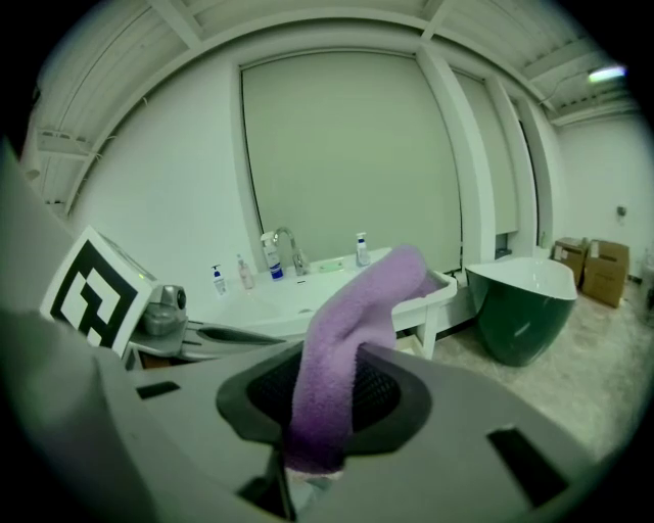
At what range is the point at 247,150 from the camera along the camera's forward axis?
0.82 m

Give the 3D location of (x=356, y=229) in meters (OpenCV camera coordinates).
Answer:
(0.181, -0.224, 0.996)

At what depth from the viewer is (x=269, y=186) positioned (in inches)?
35.18

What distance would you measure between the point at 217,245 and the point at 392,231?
1.13 meters

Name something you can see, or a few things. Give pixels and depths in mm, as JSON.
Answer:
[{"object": "purple towel", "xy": [353, 306], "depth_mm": 93}]

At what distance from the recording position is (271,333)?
370 millimetres

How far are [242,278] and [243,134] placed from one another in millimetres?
966

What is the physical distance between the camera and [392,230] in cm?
101.2

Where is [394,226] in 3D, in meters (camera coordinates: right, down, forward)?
(0.459, -0.256, 1.006)

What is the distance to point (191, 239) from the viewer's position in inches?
30.44

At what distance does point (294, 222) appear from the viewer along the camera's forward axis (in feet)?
3.15

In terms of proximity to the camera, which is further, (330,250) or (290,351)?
(330,250)

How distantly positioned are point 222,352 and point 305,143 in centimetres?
112.6

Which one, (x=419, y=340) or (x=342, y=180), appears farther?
(x=342, y=180)

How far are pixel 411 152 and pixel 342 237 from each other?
31.52 inches

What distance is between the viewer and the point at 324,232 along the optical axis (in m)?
0.99

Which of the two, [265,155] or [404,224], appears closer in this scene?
[265,155]

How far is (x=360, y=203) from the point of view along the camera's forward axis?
956 millimetres
